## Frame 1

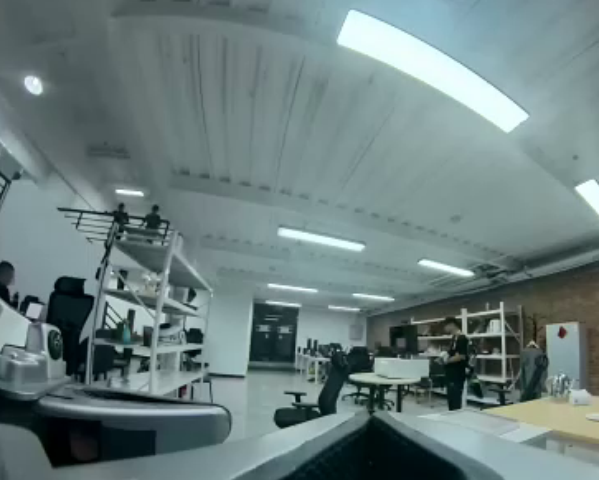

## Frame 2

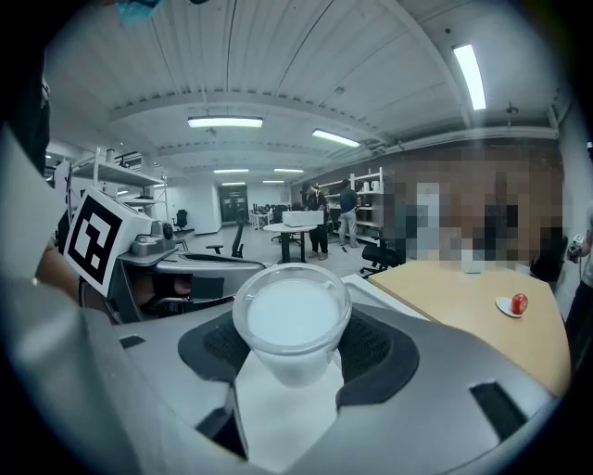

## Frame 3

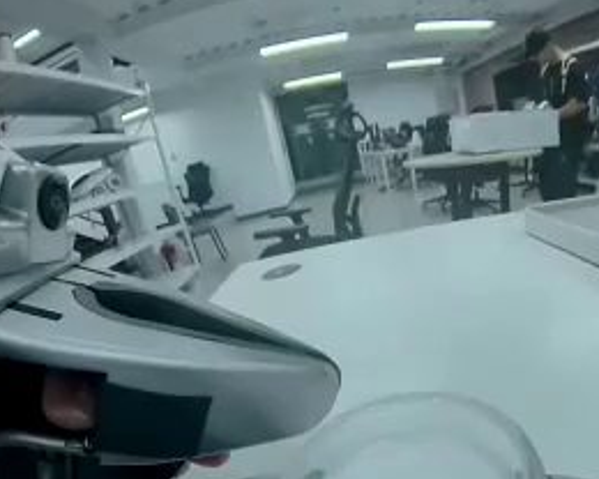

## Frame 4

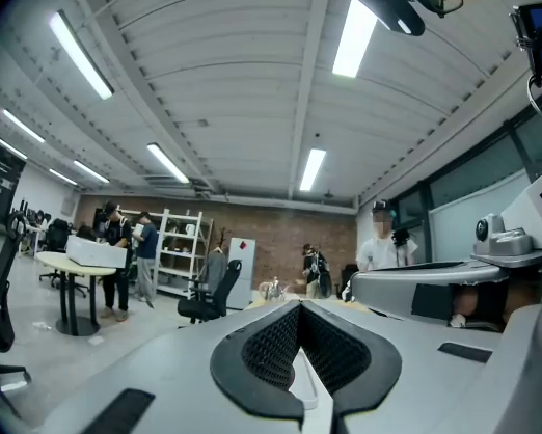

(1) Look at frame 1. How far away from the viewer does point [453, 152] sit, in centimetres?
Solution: 194
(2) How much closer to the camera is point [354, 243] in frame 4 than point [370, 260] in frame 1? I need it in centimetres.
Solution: 104
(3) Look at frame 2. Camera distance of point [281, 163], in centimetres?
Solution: 520
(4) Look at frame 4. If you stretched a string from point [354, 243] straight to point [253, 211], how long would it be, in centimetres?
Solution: 277
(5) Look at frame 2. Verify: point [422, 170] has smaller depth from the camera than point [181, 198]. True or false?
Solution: True
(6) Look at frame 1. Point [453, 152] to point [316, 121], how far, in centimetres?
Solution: 121
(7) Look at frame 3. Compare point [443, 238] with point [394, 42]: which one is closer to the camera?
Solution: point [443, 238]
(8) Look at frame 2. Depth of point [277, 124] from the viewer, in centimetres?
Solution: 249
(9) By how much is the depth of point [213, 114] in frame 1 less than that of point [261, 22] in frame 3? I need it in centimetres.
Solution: 251
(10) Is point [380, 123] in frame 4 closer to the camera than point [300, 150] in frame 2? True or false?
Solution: True
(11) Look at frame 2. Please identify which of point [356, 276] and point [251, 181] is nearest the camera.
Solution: point [356, 276]
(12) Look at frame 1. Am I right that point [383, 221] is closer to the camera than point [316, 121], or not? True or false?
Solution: False
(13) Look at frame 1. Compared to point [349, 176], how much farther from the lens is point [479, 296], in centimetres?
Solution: 173
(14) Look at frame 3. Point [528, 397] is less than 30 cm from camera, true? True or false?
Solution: True
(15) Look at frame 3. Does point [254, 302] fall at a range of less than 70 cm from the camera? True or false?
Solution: True
